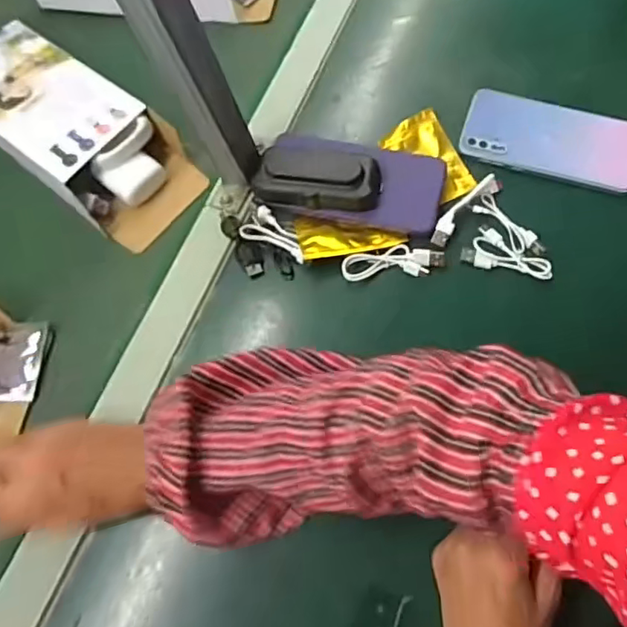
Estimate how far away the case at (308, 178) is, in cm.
49.5
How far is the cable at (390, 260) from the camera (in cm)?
48.1
